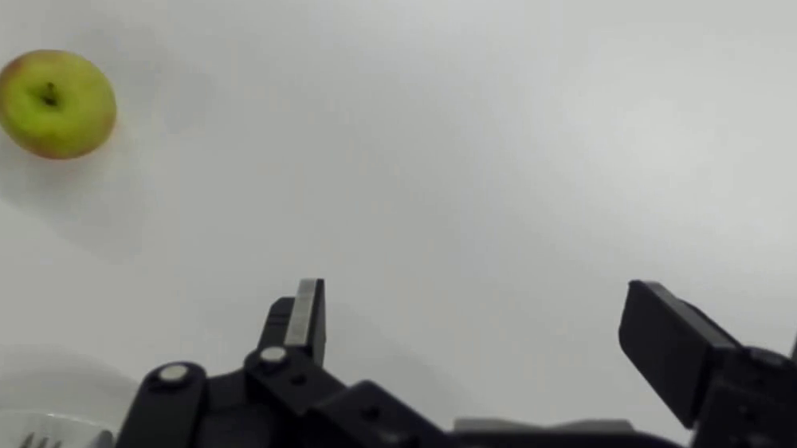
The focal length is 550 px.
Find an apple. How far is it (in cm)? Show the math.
Pixel: (54, 100)
Opposite edges: (54, 50), (54, 159)
Span in the image = 159 - 50 = 109 px
True span ≈ 6.5 cm
Depth = focal length × true span / span in the image = 550 × 6.5 / 109 = 32.8 cm
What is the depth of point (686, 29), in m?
0.55
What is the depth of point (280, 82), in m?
0.42
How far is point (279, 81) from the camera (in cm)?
42.4
